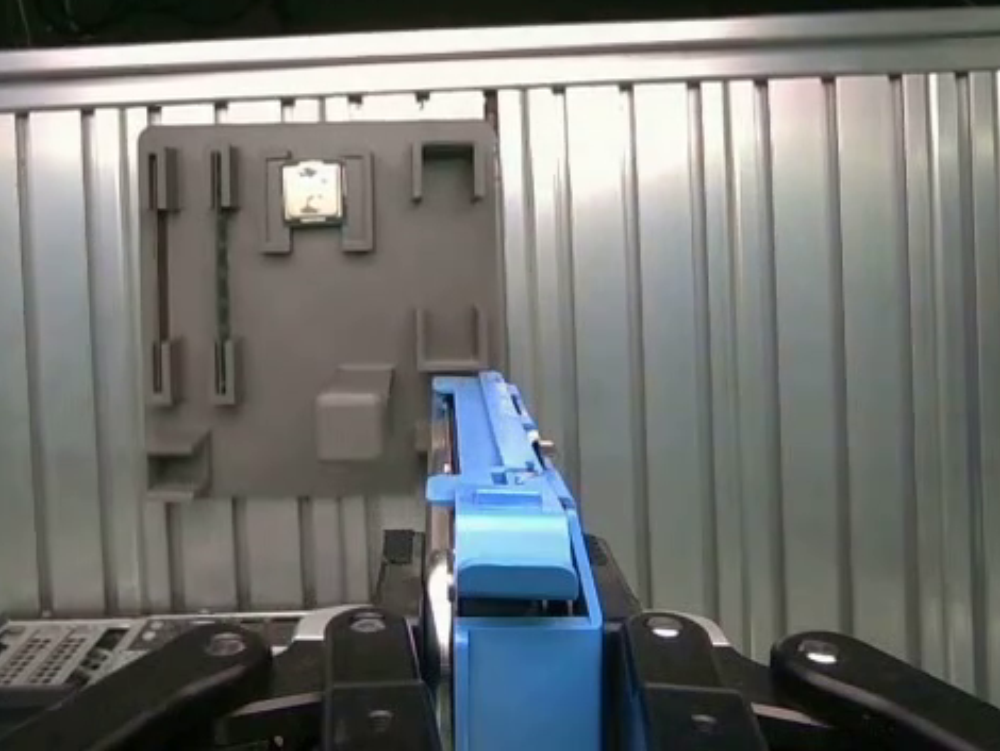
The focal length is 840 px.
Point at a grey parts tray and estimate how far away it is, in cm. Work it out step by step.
Pixel: (322, 275)
Edges: (318, 126), (327, 494)
Size in pixels = √((327 − 318)² + (494 − 126)²) = 368 px
Real size ≈ 21.5 cm
Depth = focal length × real size ÷ size in pixels = 840 × 21.5 ÷ 368 = 49.1 cm
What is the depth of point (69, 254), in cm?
50.0
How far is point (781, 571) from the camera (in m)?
0.499
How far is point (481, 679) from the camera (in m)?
0.117
